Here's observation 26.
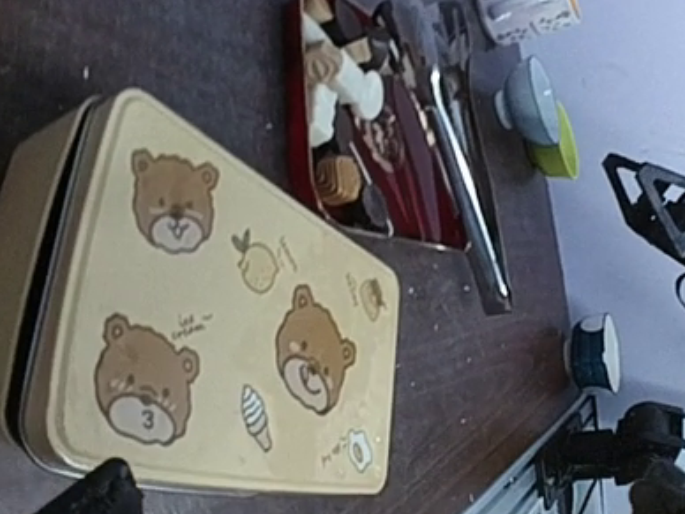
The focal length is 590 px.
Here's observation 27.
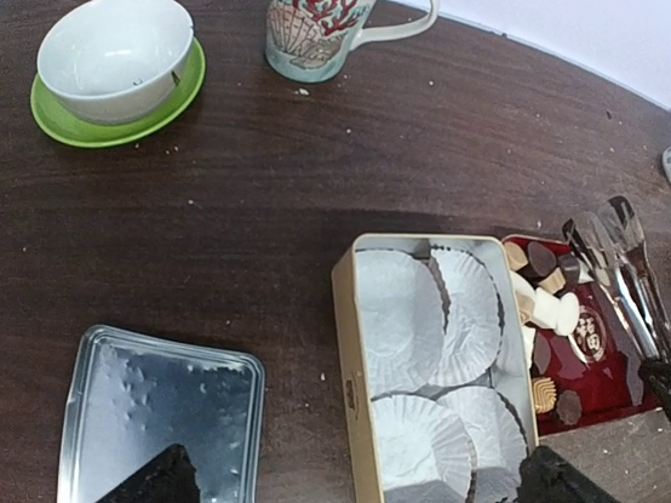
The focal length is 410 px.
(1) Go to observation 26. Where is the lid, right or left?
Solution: left
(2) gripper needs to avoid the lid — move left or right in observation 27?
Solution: right
